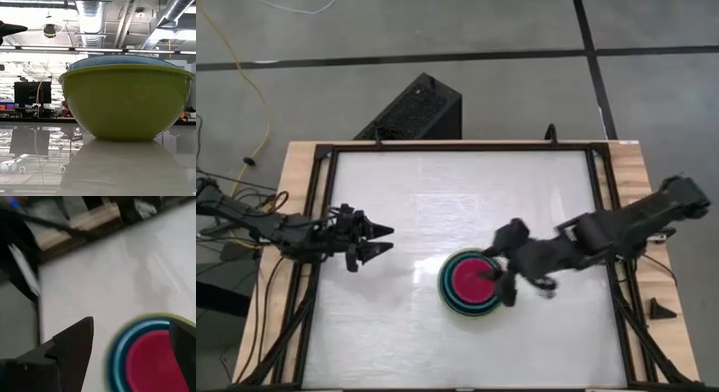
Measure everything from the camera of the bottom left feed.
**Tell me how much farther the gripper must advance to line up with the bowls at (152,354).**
156 millimeters in the pointing direction.

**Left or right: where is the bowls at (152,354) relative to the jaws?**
Right, as far as I can tell.

